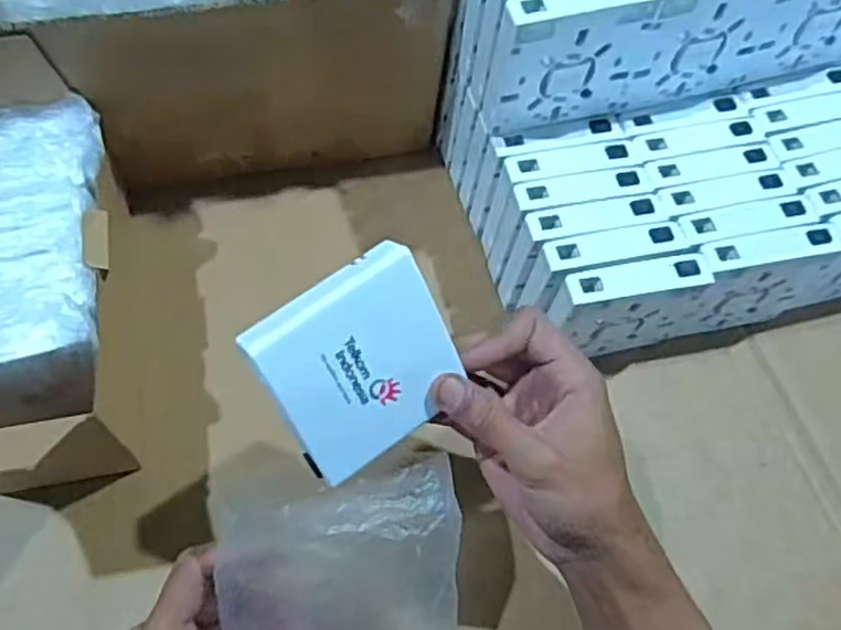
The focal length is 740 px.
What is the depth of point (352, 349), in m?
0.336
